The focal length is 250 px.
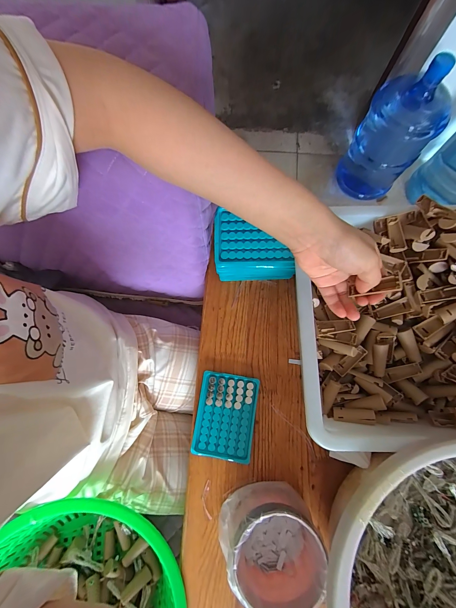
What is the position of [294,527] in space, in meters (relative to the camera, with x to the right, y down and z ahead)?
(0.099, 0.337, 0.351)

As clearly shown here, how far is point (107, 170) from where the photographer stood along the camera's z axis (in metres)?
0.27

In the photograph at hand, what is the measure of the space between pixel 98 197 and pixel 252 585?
1.745ft

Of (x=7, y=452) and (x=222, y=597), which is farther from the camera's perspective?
(x=222, y=597)

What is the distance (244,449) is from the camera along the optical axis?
38.0cm

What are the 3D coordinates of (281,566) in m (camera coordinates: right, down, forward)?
(0.077, 0.378, 0.331)

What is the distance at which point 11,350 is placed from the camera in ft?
0.64

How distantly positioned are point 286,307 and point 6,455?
41.5cm

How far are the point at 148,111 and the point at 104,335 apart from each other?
0.31 m

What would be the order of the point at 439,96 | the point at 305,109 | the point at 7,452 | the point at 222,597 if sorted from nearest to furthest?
the point at 7,452 → the point at 222,597 → the point at 439,96 → the point at 305,109

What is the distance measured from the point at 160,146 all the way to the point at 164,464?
44.8cm

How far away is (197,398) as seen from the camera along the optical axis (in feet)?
1.34

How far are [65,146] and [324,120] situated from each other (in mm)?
1313

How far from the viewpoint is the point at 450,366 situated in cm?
32.5

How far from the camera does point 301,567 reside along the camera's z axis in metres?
0.32

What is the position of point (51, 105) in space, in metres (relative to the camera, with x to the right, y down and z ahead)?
(-0.119, -0.132, 0.173)

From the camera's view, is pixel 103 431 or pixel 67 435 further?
pixel 103 431

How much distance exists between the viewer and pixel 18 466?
23.1 cm

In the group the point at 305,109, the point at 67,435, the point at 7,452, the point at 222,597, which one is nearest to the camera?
the point at 7,452

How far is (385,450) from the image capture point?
0.929 ft

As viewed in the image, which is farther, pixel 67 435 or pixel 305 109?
pixel 305 109

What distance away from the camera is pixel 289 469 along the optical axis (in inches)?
15.08

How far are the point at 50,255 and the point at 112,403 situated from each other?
26.8cm
